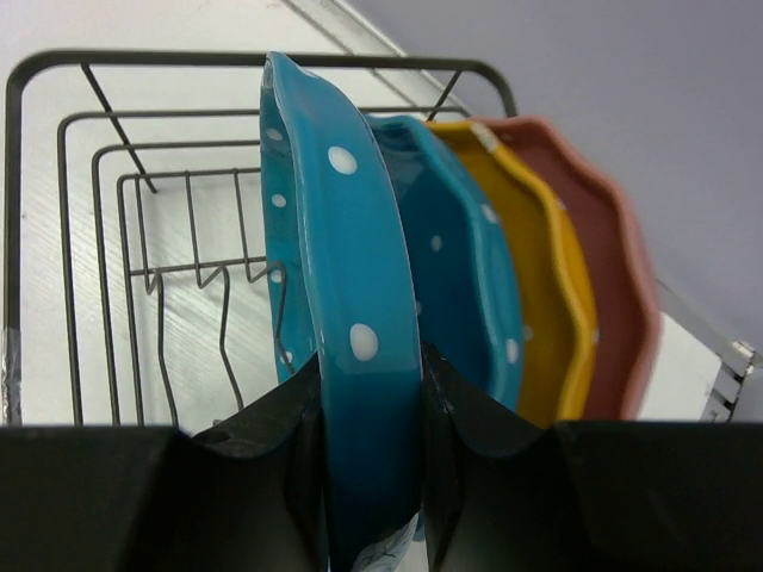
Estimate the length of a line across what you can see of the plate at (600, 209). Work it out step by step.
Real size ≈ 12.5 cm
Edge pixels: (540, 118), (641, 403)
Size in pixels = sqrt((641 - 540)^2 + (403 - 118)^2) = 302 px
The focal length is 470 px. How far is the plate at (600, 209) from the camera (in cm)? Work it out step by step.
Distance from the camera = focal length * real size / size in pixels = 470 * 12.5 / 302 = 19.5 cm
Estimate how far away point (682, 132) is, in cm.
31.0
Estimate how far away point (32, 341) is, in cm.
27.9
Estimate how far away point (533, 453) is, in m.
0.038
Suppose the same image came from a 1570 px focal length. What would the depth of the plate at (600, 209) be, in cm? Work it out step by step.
Distance from the camera = focal length * real size / size in pixels = 1570 * 12.5 / 302 = 65.0 cm
